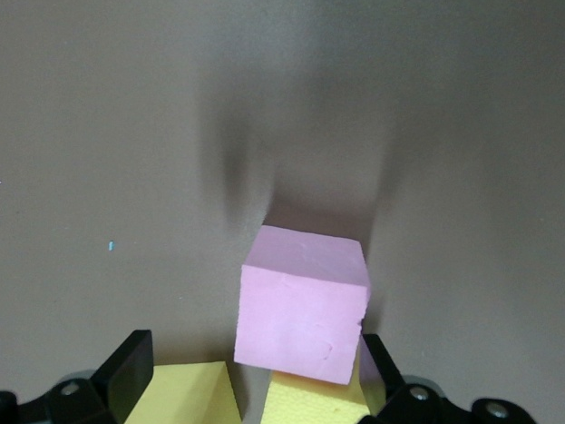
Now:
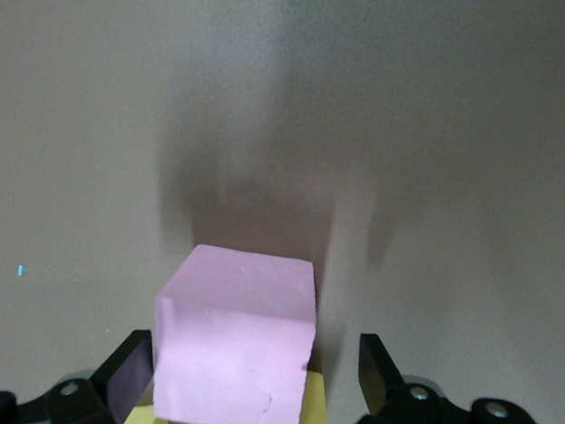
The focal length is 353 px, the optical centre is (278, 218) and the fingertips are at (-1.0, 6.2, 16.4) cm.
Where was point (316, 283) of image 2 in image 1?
[365, 258]
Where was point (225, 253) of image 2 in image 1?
[287, 233]
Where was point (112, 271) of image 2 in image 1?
[186, 247]
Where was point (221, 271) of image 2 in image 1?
[287, 246]
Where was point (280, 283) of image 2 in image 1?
[336, 257]
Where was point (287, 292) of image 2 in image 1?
[344, 264]
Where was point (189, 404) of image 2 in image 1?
[264, 352]
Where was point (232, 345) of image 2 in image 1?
[302, 304]
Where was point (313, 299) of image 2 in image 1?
[365, 269]
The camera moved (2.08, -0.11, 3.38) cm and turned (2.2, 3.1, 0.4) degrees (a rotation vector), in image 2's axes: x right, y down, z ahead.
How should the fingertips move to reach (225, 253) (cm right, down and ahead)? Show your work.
Match in image 1: (287, 233)
Lens distortion: small
Corrected for the turn = (287, 233) rotated by (-2.2, -3.1, -0.4) degrees = (268, 247)
Disparity in x = 268 - 225 = 43 px
Pixels from centre = 268 - 278 = -10 px
Depth = (focal length * move right - pixels from centre * move ahead) / disparity = (353 * 2.08 - (-10) * 3.38) / 43 = (734.24 - (-33.8)) / 43 = 768.04 / 43 = 17.9 cm
Right of the camera = (x - centre x) * depth / focal length = (225 - 278) * 17.9 / 353 = -2.7 cm
Down from the camera = (y - centre y) * depth / focal length = (253 - 218) * 17.9 / 353 = 1.8 cm
From the fingertips = (right, down, depth) - fingertips = (-2.7, 1.8, 17.9) - (-1.0, 6.2, 16.4) = (-1.7, -4.4, 1.5) cm
Would the fingertips close on that exact spot? no
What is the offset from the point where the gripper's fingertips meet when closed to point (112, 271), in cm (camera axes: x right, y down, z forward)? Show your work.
Match in image 1: (186, 247)
Lens distortion: small
Corrected for the turn = (186, 247) rotated by (-2.2, -3.1, -0.4) degrees = (165, 262)
Disparity in x = 165 - 112 = 53 px
Pixels from centre = 165 - 278 = -113 px
Depth = (focal length * move right - pixels from centre * move ahead) / disparity = (353 * 2.08 - (-113) * 3.38) / 53 = (734.24 - (-381.94)) / 53 = 1116.18 / 53 = 21.1 cm
Right of the camera = (x - centre x) * depth / focal length = (112 - 278) * 21.1 / 353 = -9.9 cm
Down from the camera = (y - centre y) * depth / focal length = (271 - 218) * 21.1 / 353 = 3.2 cm
From the fingertips = (right, down, depth) - fingertips = (-9.9, 3.2, 21.1) - (-1.0, 6.2, 16.4) = (-8.9, -3.0, 4.7) cm
Would the fingertips close on that exact spot? no
